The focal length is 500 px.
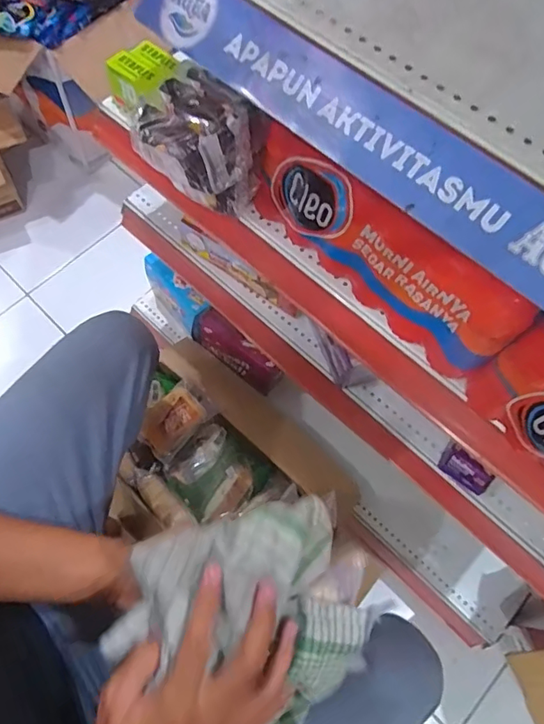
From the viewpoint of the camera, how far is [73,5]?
38.50 inches

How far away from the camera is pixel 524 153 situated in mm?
314

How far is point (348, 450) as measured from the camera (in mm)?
953

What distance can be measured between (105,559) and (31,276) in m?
0.947

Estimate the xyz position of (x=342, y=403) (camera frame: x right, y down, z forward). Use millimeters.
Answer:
(97, 61, 730)

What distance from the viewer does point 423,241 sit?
0.441m

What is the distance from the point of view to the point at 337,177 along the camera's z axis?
18.33 inches

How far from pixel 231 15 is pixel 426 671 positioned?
2.073 feet

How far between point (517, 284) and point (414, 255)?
142 mm

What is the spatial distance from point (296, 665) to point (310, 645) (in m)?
0.016

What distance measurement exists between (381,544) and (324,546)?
22.59 inches

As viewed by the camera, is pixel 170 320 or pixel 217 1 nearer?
pixel 217 1

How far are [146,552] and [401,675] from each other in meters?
0.328

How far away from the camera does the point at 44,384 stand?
560mm

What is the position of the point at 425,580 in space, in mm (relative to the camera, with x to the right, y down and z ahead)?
(254, 373, 874)

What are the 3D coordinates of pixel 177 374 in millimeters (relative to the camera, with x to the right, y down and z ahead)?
(-169, 23, 858)

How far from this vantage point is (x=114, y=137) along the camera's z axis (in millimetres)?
619

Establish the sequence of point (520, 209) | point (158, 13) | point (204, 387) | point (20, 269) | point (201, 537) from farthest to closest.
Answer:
point (20, 269)
point (204, 387)
point (158, 13)
point (201, 537)
point (520, 209)

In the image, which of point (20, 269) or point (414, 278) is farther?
point (20, 269)

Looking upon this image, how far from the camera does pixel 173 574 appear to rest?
13.02 inches

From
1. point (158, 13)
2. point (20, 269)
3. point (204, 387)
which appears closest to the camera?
point (158, 13)

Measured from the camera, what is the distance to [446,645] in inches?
38.13

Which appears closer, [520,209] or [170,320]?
[520,209]
